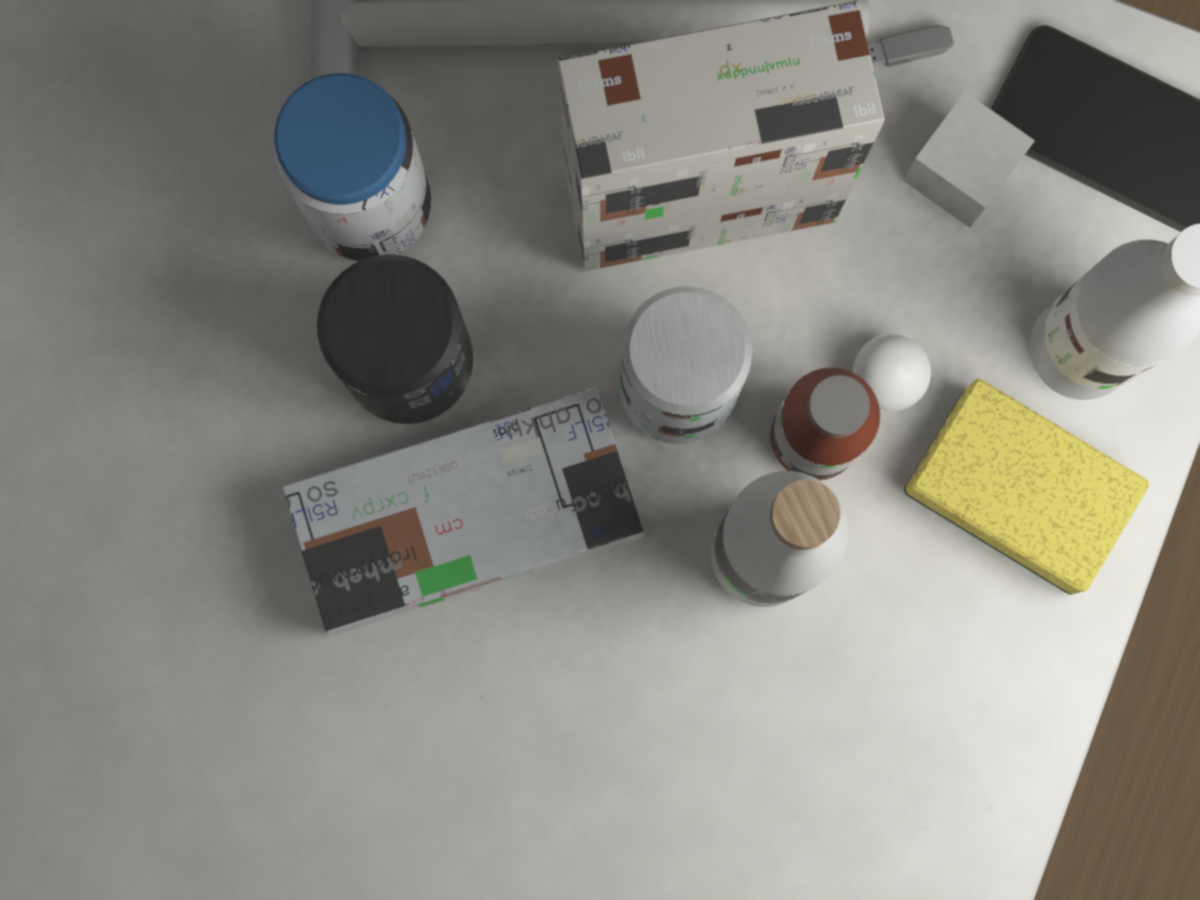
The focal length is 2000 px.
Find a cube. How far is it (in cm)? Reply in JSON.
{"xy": [967, 159], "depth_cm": 109.6}
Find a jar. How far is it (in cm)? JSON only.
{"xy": [352, 166], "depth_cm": 100.3}
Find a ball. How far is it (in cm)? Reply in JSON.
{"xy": [894, 371], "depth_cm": 108.5}
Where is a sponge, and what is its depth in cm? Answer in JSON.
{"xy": [1026, 487], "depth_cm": 108.7}
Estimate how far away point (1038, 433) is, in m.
1.09
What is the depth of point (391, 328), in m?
1.02
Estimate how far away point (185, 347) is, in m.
1.13
